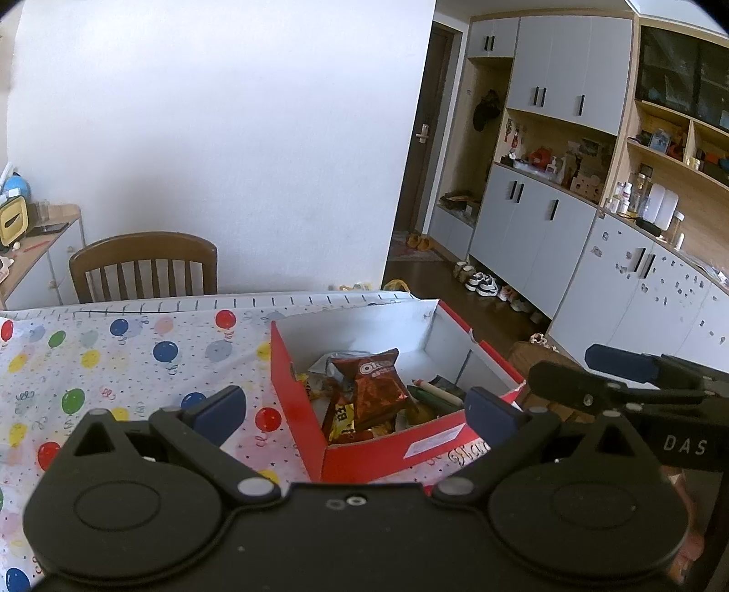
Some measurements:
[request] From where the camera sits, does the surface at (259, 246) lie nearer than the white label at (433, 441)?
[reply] No
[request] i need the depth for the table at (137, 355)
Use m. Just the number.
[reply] 0.451
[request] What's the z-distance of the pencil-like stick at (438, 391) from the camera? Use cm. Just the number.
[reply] 45.0
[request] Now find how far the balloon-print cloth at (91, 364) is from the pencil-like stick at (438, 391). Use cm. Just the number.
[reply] 53.1
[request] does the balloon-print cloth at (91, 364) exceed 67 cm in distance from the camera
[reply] No
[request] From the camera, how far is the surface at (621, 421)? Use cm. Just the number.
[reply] 7.3
